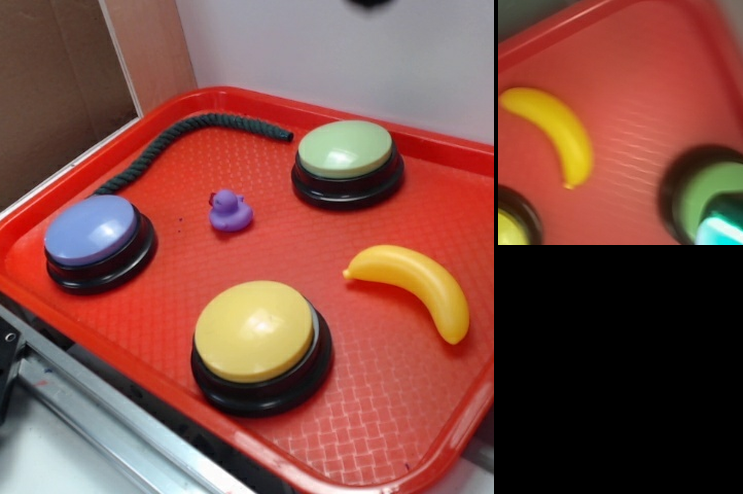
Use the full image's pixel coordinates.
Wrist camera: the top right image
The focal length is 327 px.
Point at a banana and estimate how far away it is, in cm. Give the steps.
Pixel: (553, 132)
Edge pixels: (520, 87), (589, 175)
Apparent span = √((589 - 520)² + (175 - 87)²) = 112 px
Physical span ≈ 8.6 cm
Distance = focal length · physical span / apparent span = 327 · 8.6 / 112 = 25.1 cm
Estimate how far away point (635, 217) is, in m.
0.27
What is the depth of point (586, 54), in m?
0.26
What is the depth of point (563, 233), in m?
0.27
